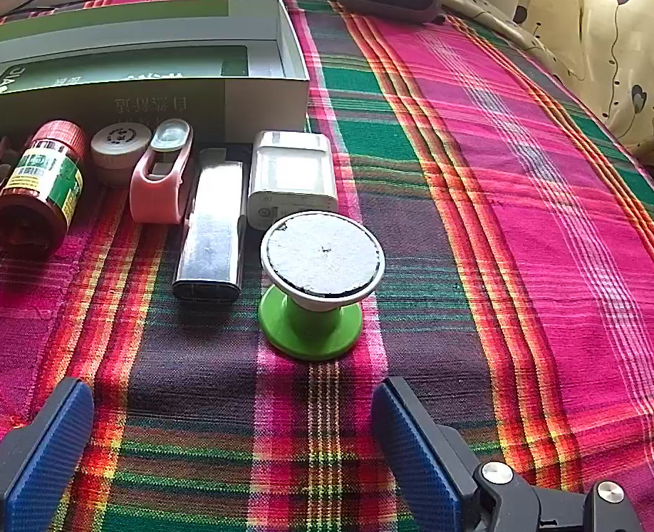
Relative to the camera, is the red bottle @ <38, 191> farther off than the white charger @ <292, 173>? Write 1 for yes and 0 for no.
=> 0
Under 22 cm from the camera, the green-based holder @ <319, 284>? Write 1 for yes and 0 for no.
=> 1
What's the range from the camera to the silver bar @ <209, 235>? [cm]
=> 14.7
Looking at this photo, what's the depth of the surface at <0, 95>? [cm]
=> 15.4
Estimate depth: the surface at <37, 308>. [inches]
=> 4.9
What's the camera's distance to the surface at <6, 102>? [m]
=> 0.157
